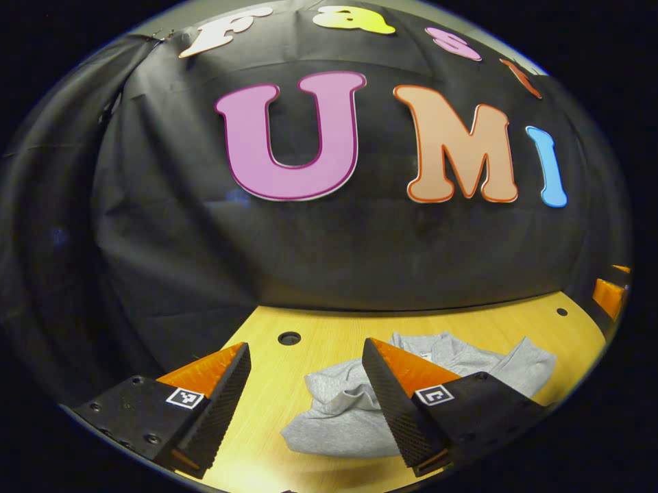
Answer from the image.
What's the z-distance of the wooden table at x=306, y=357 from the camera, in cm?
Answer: 39 centimeters.
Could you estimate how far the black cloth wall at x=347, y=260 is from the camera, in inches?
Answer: The depth is 18 inches.
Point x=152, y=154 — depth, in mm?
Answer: It's about 313 millimeters away.
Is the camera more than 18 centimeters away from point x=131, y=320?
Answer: Yes.
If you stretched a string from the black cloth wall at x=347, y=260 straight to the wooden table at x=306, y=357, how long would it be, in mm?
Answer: Just about 243 millimeters.
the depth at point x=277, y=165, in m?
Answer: The depth is 0.35 meters.
